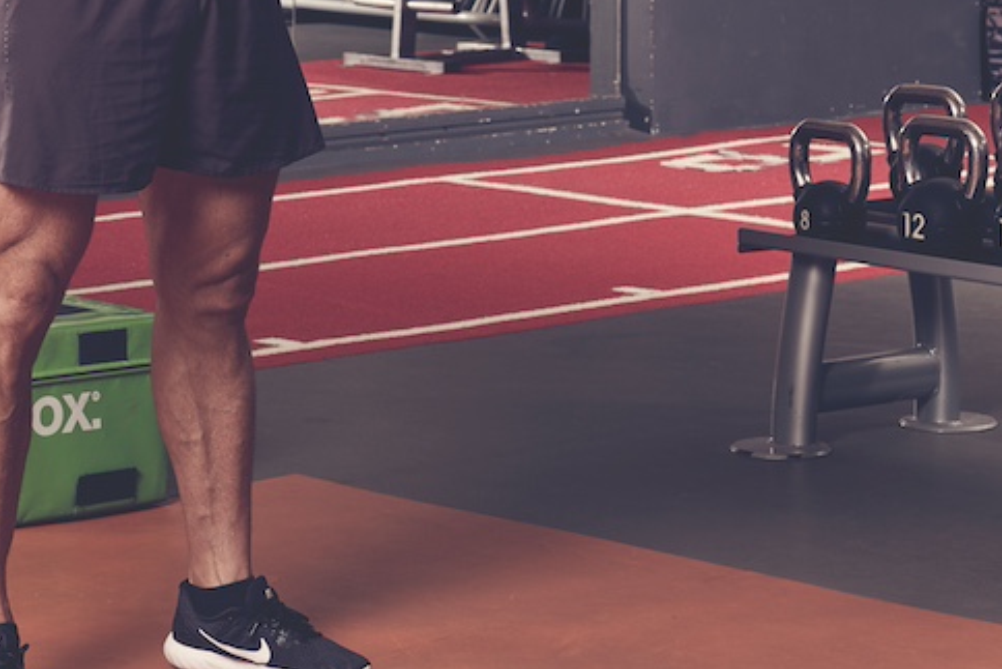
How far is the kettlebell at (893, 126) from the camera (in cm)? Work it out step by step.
Edge pixels: (962, 98), (889, 185)
Real size ≈ 17.1 cm
Apparent size = √((962 - 889)² + (185 - 98)²) = 114 px
Focal length ≈ 3070 px
Depth = focal length × real size / apparent size = 3070 × 17.1 / 114 = 460.5 cm
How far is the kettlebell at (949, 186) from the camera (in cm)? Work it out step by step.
Edge pixels: (947, 115), (946, 257)
Real size ≈ 20.5 cm
Apparent size = √((947 - 946)² + (257 - 115)²) = 142 px
Depth = focal length × real size / apparent size = 3070 × 20.5 / 142 = 443.2 cm
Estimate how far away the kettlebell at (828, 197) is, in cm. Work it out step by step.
Edge pixels: (829, 120), (829, 239)
Real size ≈ 17.6 cm
Apparent size = 239 - 120 = 119 px
Depth = focal length × real size / apparent size = 3070 × 17.6 / 119 = 454.1 cm
